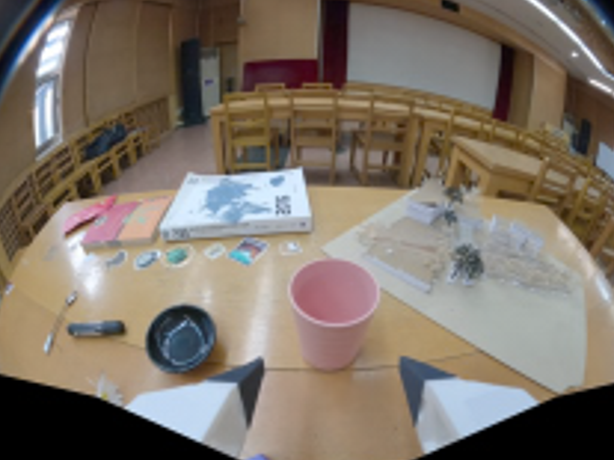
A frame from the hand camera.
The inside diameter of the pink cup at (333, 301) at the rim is 2.9 inches.
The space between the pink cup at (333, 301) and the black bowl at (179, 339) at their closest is 3.6 inches.
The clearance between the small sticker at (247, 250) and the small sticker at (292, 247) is 0.9 inches.
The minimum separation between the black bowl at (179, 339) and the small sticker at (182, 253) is 4.8 inches.
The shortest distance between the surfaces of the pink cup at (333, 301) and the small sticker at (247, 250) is 6.0 inches.
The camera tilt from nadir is 55°.
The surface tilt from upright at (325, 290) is 9°.
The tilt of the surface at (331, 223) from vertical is 90°.
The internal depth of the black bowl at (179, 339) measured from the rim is 0.8 inches.
